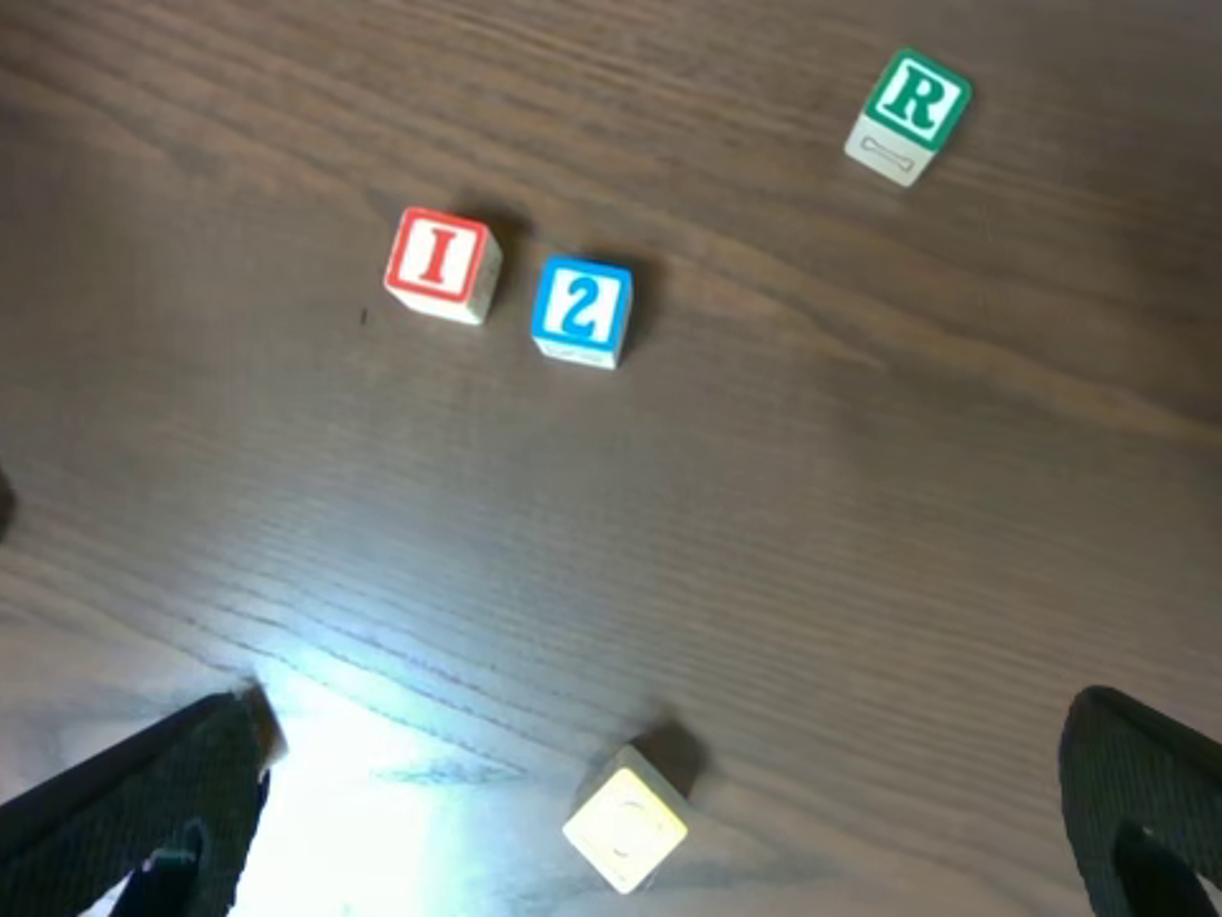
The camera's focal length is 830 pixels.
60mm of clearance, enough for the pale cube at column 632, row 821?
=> Yes.
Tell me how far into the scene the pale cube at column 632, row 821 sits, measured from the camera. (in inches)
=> It's about 10.5in away.
